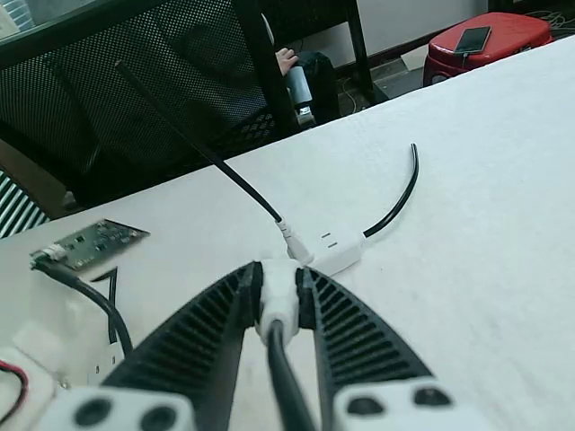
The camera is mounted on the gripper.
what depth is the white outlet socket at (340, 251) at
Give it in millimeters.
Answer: 278
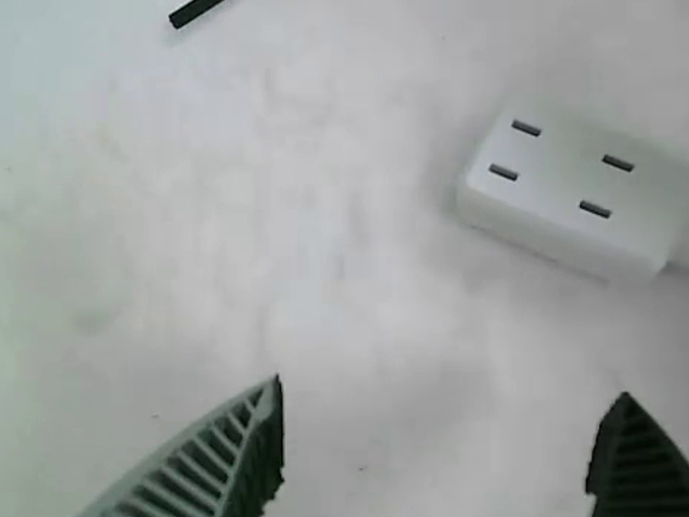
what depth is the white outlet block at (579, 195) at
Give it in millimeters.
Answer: 167
